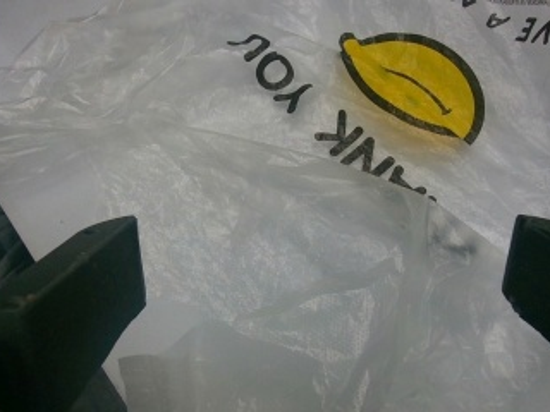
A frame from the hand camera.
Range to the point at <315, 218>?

0.226 metres.

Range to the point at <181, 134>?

0.258 metres.

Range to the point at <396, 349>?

0.190 metres.

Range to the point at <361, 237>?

0.219 metres.

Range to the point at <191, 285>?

0.210 metres.

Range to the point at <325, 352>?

0.191 metres.

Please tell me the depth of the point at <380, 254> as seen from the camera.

0.214 metres.

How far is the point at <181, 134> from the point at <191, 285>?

0.107 metres.

